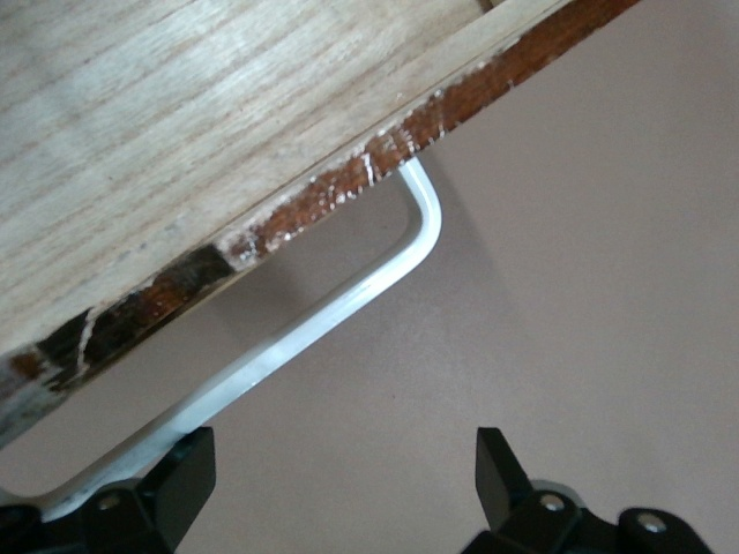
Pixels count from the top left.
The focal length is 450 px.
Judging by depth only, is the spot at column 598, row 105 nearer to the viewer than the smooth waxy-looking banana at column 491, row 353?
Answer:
not in this picture
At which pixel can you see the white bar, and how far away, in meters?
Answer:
column 346, row 313, 0.14 m
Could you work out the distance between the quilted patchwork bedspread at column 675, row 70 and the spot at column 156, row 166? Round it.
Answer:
can't see any quilted patchwork bedspread
